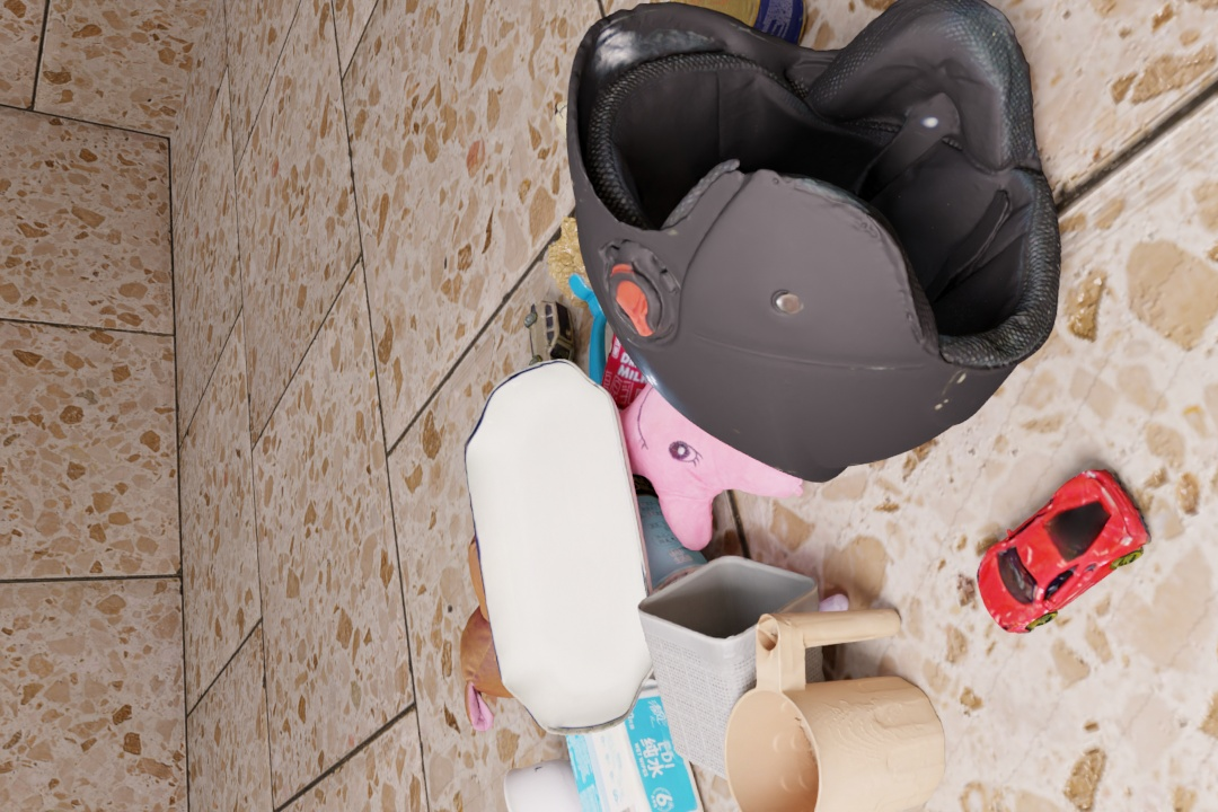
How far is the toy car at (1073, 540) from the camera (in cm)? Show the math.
Endpoints: (984, 606), (1132, 498)
Real span ≈ 9.5 cm
Span in pixels = √((1132 - 984)² + (606 - 498)²) = 183 px
Focal length ≈ 1030 px
Distance = focal length · real span / span in pixels = 1030 · 9.5 / 183 = 53.5 cm
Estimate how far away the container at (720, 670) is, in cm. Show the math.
Endpoints: (792, 571), (686, 760)
Real span ≈ 14.0 cm
Span in pixels = √((792 - 686)² + (760 - 571)²) = 217 px
Distance = focal length · real span / span in pixels = 1030 · 14.0 / 217 = 66.5 cm
